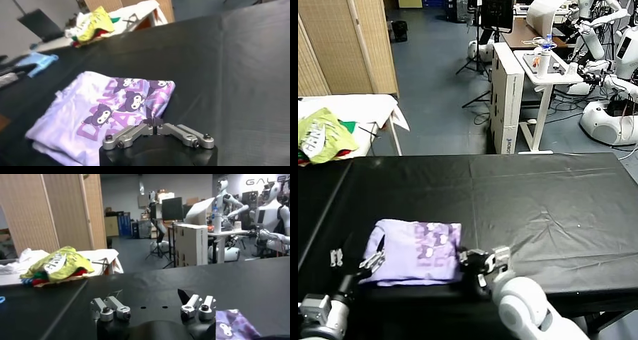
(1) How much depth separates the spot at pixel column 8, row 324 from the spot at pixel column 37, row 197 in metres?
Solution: 1.47m farther.
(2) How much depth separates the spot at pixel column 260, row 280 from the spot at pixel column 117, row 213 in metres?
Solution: 7.08m farther.
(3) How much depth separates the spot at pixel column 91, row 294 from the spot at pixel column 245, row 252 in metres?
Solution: 2.78m farther.
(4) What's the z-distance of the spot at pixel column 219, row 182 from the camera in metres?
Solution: Approximately 2.71m.
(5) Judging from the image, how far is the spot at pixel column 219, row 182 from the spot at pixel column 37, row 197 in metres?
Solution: Best guess: 2.94m.
